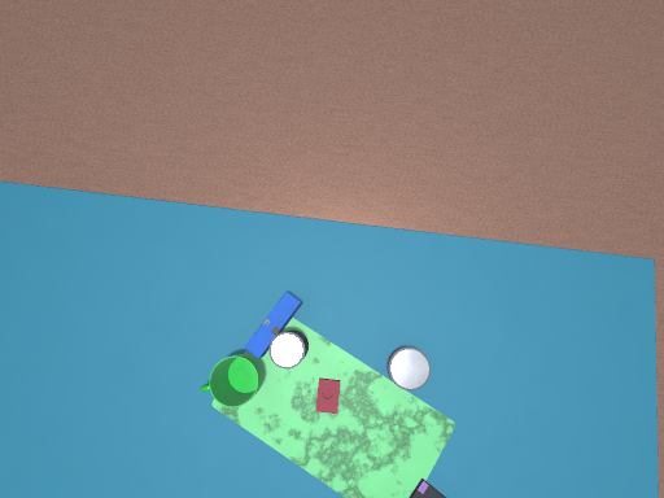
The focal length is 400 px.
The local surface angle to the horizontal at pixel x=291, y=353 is 0 degrees.
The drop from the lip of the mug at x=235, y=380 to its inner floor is 10.6 centimeters.
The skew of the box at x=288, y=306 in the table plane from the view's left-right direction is 54 degrees.
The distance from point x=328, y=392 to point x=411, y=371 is 17.5 centimeters.
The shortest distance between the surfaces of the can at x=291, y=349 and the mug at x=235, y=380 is 3.4 centimeters.
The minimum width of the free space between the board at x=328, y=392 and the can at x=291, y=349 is 5.2 centimeters.
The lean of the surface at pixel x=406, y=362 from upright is 90 degrees.
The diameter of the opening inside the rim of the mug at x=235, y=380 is 8.6 centimeters.
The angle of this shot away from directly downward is 10 degrees.
